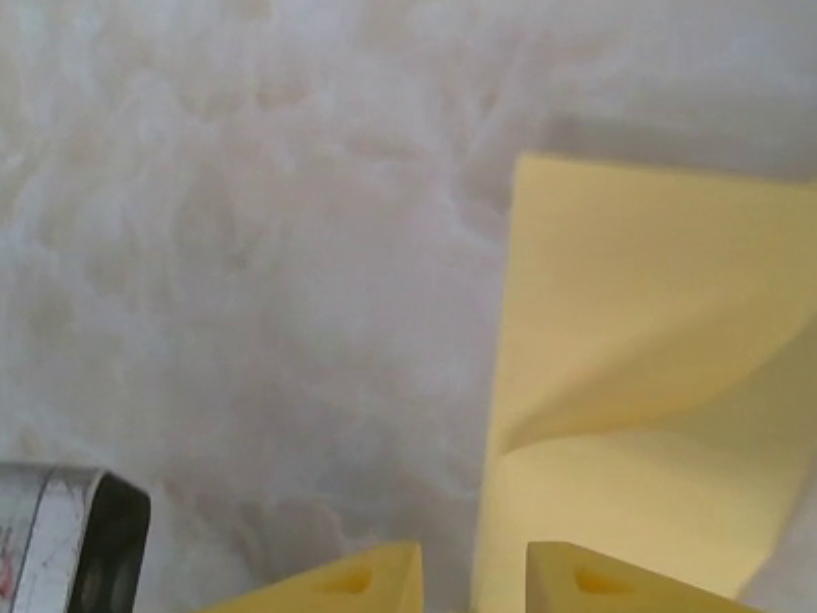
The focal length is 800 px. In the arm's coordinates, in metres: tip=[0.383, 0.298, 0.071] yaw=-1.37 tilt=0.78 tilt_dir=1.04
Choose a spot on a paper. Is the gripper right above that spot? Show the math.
Paper: pixel (699, 320)
Going straight down, the gripper lands at: (675, 487)
Offset right in the image ≈ 0.005 m
Offset up in the image ≈ 0.030 m
Image right, in the arm's axes = (cos(yaw), sin(yaw)) = (cos(-1.37), sin(-1.37)) = (0.199, -0.980)
Image up, in the arm's axes = (-sin(yaw), cos(yaw)) = (0.980, 0.199)
Move = offset right * image right + offset up * image up = 0.005 * (0.199, -0.980) + 0.030 * (0.980, 0.199) = (0.030, 0.001) m
New position = tip + move = (0.383, 0.298) + (0.030, 0.001) = (0.413, 0.299) m
Length of the move = sqrt(0.030^2 + 0.001^2) = 0.030 m
Lined up (within 0.02 m)? 0.030 >= 0.02, so no
